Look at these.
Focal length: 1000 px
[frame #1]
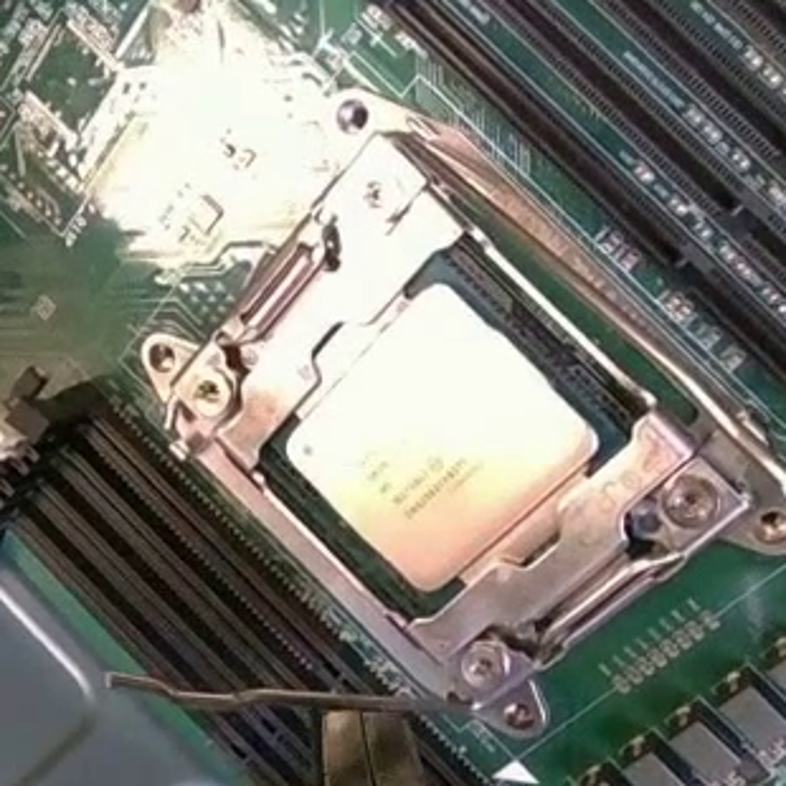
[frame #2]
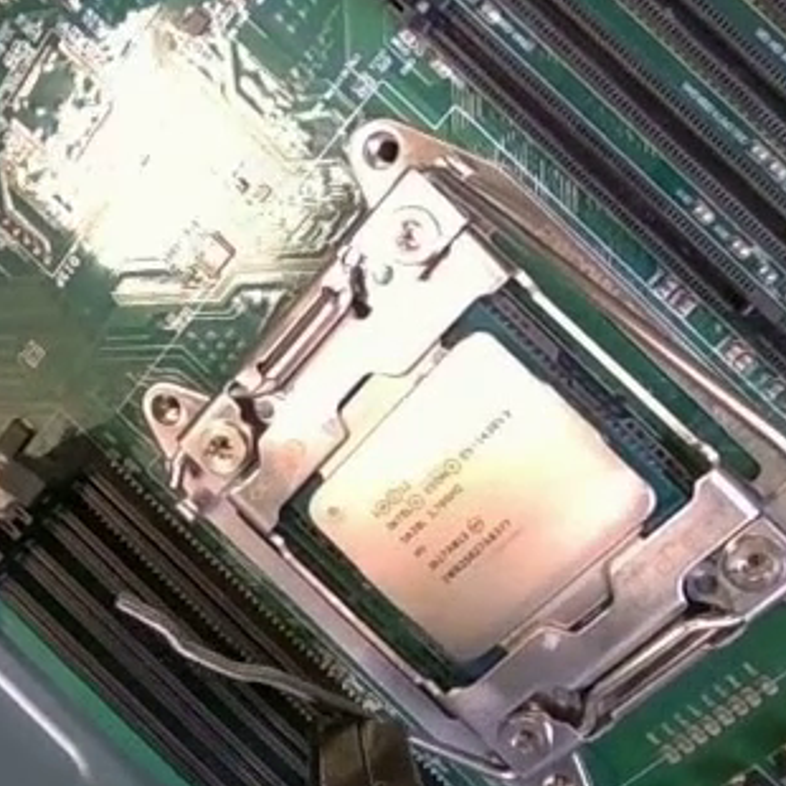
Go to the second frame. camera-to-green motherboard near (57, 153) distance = 6.6 inches
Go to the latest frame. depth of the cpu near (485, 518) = 6.0 inches
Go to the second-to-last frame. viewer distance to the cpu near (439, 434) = 6.5 inches
